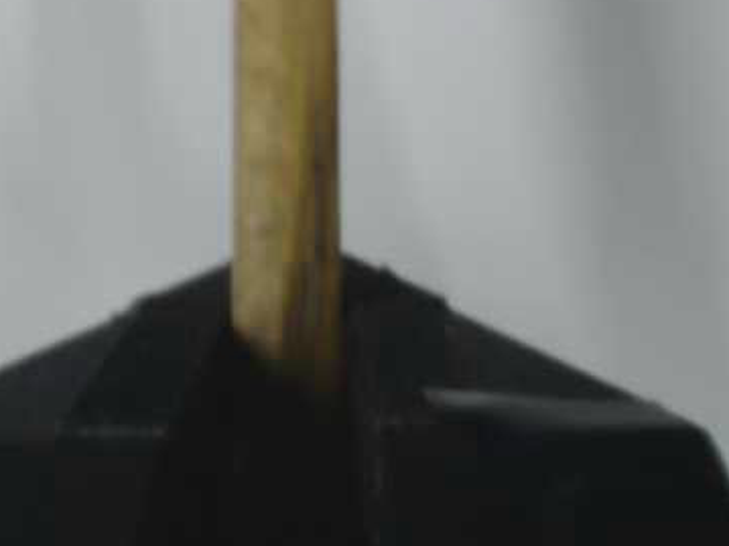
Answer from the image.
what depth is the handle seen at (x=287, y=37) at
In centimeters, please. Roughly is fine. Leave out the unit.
13
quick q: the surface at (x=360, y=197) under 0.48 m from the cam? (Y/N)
Y.
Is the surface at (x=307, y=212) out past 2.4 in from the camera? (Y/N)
Y.
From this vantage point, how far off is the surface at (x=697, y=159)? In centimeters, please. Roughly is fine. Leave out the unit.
24
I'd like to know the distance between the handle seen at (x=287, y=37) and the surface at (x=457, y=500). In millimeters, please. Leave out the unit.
56
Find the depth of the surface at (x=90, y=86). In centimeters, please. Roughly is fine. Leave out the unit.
24
